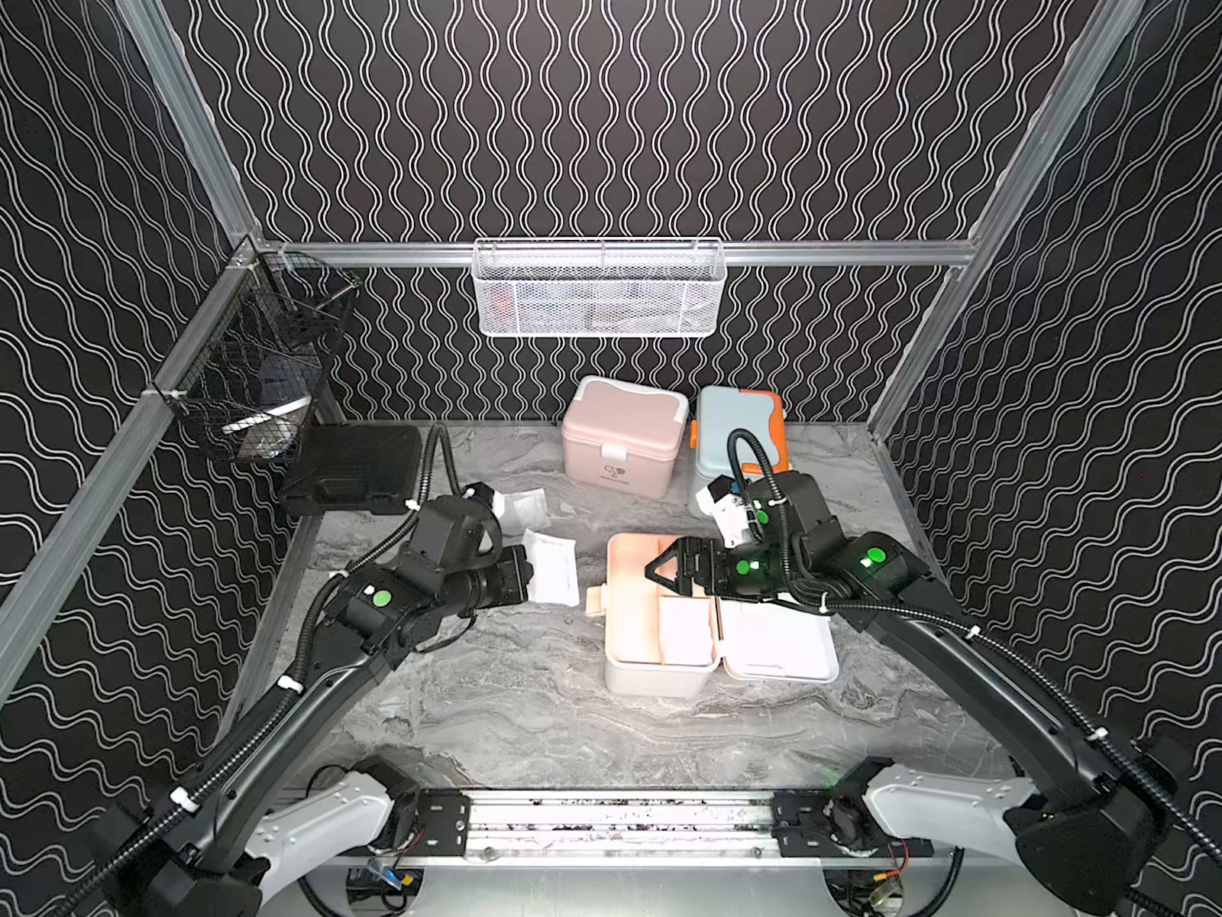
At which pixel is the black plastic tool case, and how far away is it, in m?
(373, 467), 1.092 m
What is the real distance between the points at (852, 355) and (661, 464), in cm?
46.9
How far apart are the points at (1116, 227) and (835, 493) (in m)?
0.557
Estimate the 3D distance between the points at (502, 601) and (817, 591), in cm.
33.2
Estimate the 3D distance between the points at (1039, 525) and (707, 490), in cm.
51.6
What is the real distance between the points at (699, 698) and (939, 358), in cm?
78.0
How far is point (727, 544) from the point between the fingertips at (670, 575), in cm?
10.4
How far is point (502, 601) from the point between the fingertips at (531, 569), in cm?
10.4
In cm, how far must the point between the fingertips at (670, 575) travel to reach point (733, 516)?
11.8
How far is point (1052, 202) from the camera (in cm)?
81.7
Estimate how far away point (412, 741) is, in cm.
83.3
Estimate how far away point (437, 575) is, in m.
0.538
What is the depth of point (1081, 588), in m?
0.747
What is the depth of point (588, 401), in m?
1.065
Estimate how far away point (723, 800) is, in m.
0.793
